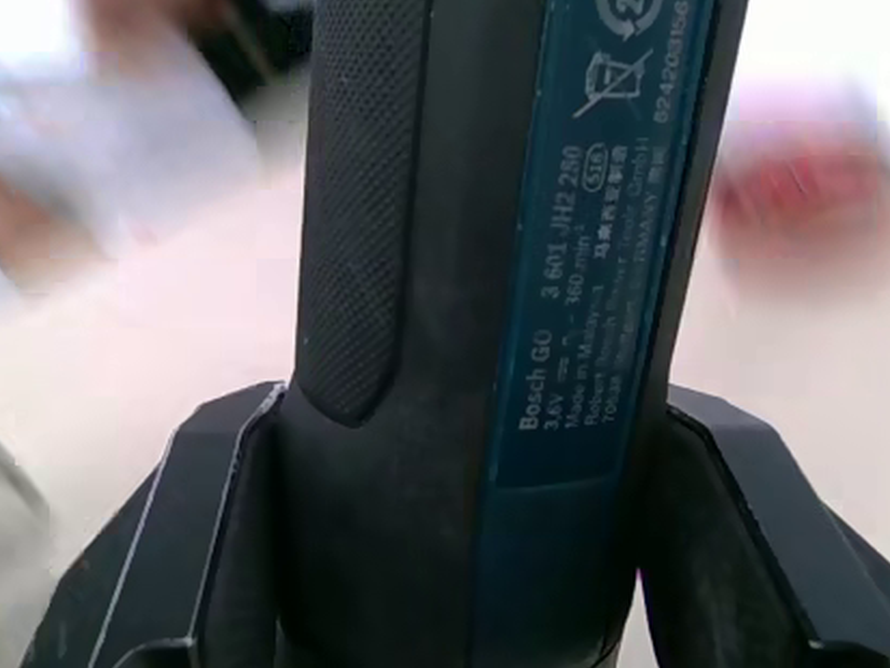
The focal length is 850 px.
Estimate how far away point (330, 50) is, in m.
0.067
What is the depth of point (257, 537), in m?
0.073
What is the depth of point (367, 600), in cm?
7.5
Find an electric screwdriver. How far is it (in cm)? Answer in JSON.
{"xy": [520, 29], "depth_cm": 5.8}
